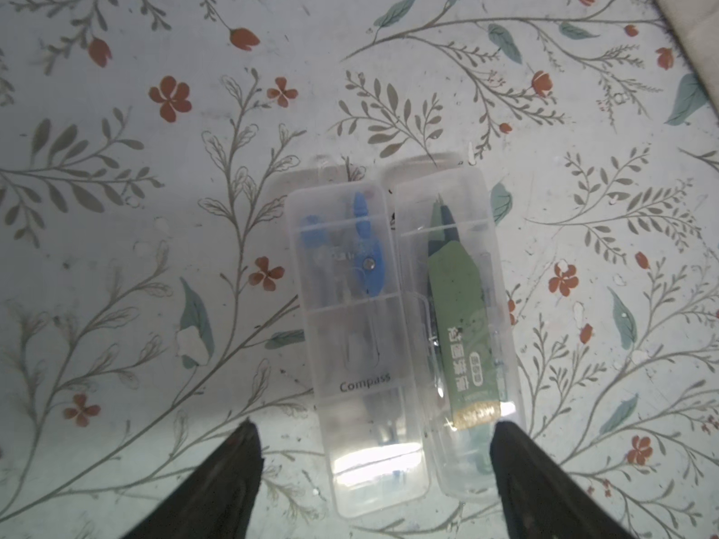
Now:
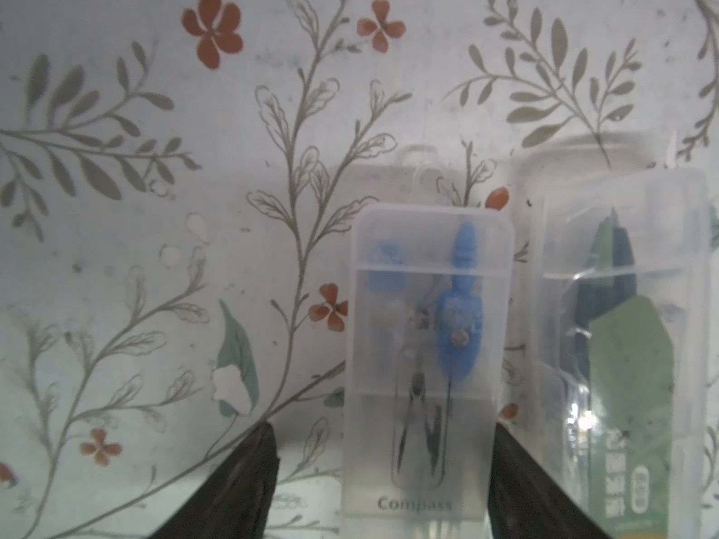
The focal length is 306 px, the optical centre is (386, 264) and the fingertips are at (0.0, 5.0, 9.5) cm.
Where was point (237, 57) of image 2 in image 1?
[187, 114]
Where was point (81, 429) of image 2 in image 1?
[65, 397]
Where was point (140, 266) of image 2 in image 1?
[117, 258]
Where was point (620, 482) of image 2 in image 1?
[462, 364]
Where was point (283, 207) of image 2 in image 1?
[225, 207]
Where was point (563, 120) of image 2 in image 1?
[402, 140]
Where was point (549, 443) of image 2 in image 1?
[417, 345]
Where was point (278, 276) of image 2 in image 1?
[224, 256]
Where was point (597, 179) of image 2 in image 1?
[427, 174]
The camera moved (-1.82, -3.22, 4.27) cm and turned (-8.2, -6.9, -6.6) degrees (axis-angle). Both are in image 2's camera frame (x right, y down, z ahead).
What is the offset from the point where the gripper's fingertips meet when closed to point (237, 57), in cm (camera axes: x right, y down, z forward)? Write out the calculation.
Same point in image 1: (187, 114)
Lens distortion: small, but non-square pixels can throw off triangulation
Depth ≈ 8.2 cm
Right of the camera ≈ -4.0 cm
Down from the camera ≈ -5.2 cm
From the fingertips = (right, down, depth) - fingertips = (-4.0, -5.2, 8.2) - (0.0, 5.0, 9.5) = (-4.0, -10.2, -1.3) cm
Between the fingers? no
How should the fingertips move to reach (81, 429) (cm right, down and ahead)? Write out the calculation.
Same point in image 1: (65, 397)
Lens distortion: small
Corrected for the turn = (65, 397) rotated by (8.2, 6.9, 6.6) degrees = (136, 307)
Disparity in y = 307 - 429 = -122 px
Pixels from centre = 307 - 264 = 43 px
Depth = (focal length * move down - pixels from centre * move ahead) / disparity = (306 * (-3.22) - 43 * 4.27) / (-122) = (-985.32 - 183.61) / (-122) = -1168.93 / (-122) = 9.6 cm
Right of the camera ≈ -9.6 cm
Down from the camera ≈ 4.9 cm
From the fingertips = (right, down, depth) - fingertips = (-9.6, 4.9, 9.6) - (0.0, 5.0, 9.5) = (-9.6, -0.1, 0.1) cm
Between the fingers? no
